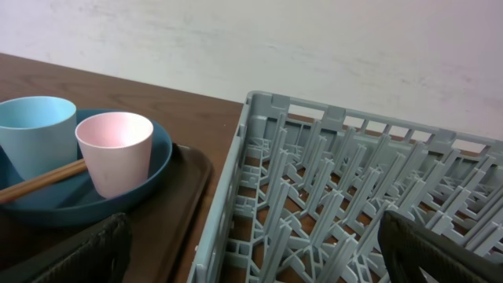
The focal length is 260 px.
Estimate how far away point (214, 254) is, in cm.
17.7
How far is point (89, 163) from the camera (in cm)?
25.8
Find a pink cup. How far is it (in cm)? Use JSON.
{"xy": [114, 133], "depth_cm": 30.3}
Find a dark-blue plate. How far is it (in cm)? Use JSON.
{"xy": [86, 207], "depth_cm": 22.8}
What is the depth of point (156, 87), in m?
0.603
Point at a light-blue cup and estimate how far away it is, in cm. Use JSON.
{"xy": [37, 117], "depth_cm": 29.5}
